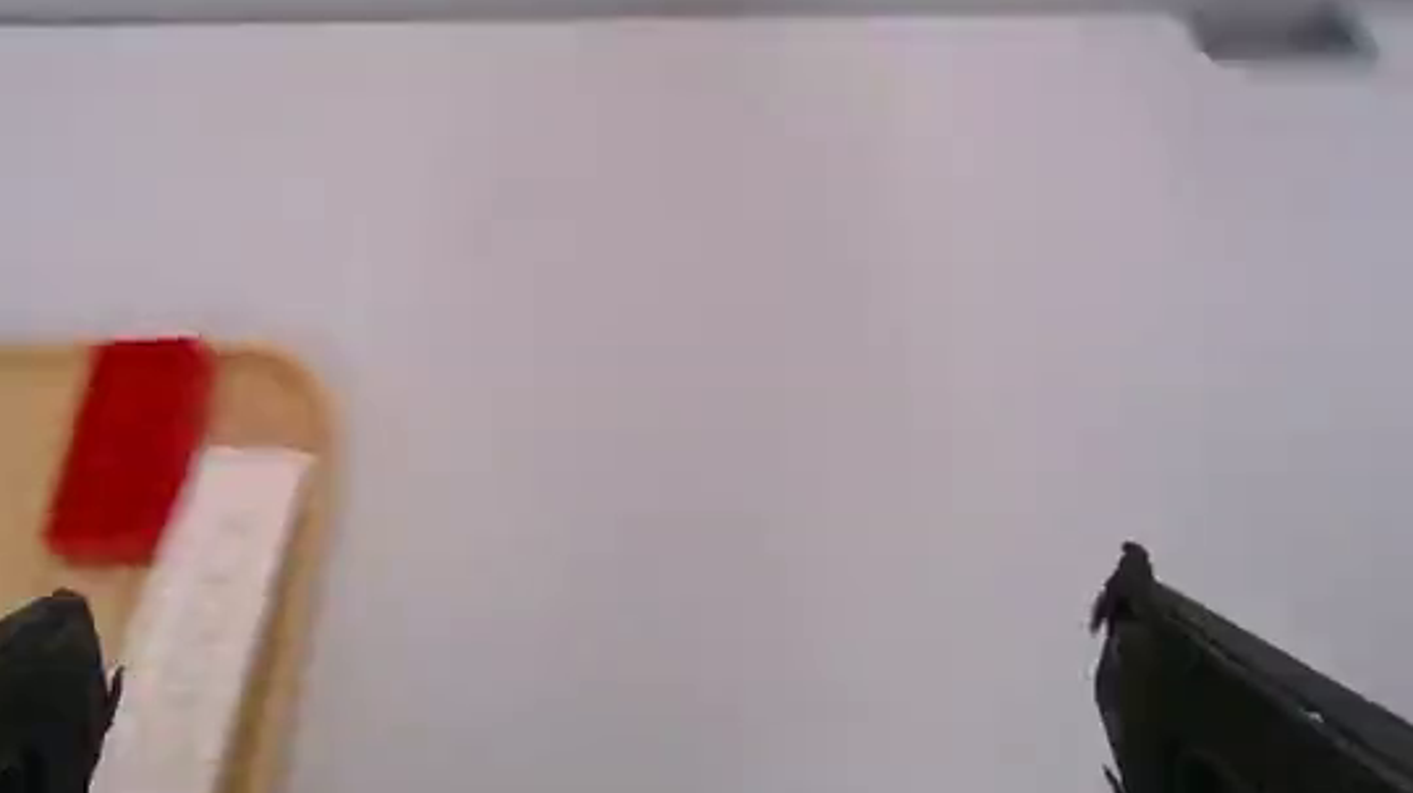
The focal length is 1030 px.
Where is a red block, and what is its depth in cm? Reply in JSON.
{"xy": [134, 454], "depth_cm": 29.0}
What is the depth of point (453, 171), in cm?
37.9
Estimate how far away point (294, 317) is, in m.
0.344
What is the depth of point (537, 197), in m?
0.370
